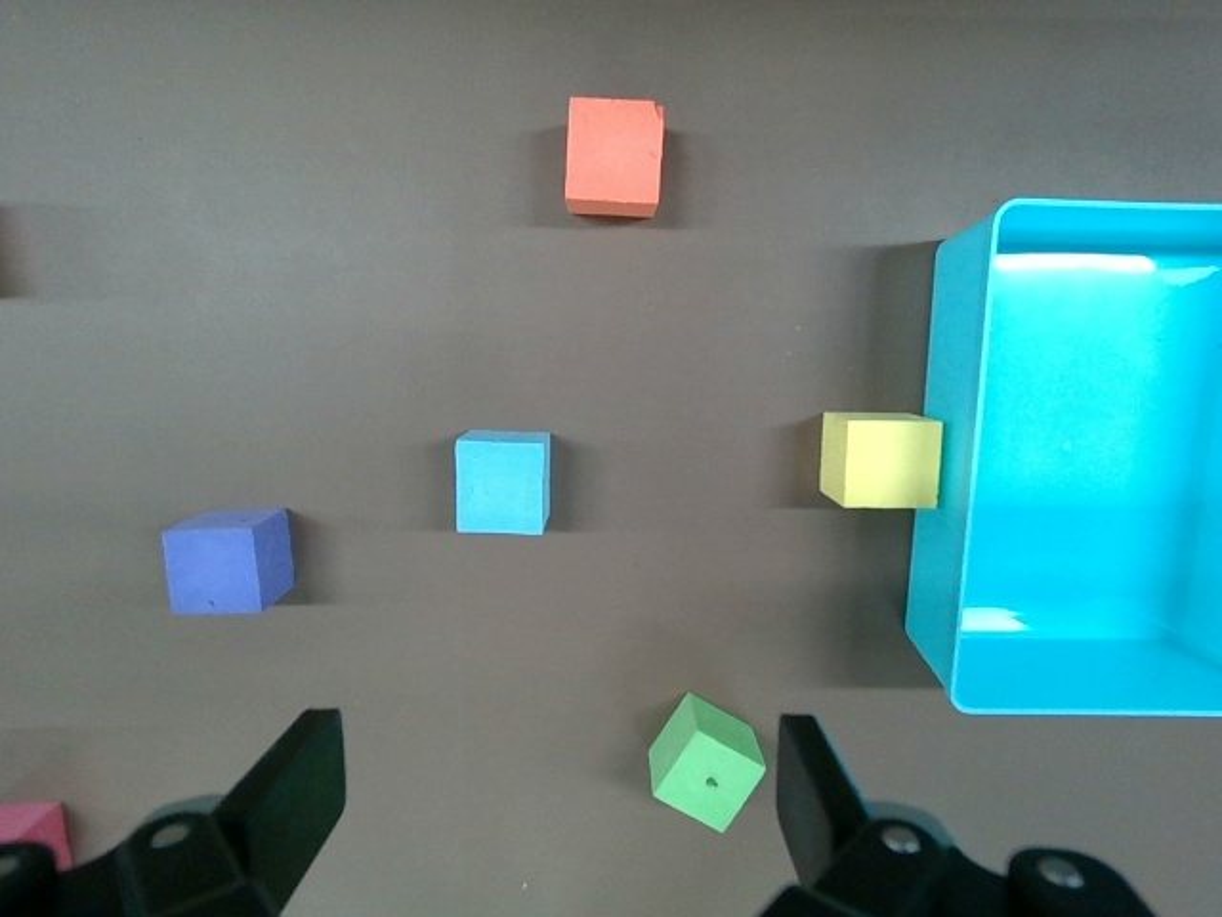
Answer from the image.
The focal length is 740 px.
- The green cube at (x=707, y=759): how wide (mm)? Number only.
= 80
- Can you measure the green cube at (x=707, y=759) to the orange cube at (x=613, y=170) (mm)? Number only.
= 408
